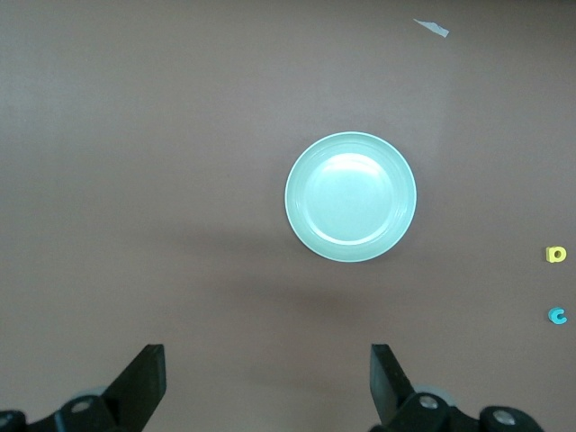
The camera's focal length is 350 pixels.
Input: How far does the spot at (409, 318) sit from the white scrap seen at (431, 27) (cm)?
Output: 45.1
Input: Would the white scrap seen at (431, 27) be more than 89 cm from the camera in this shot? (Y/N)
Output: N
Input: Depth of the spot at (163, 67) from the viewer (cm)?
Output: 55.2
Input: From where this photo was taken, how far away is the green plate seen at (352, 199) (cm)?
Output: 54.8
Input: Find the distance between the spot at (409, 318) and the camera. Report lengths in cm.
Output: 57.1
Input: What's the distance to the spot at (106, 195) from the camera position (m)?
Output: 0.587
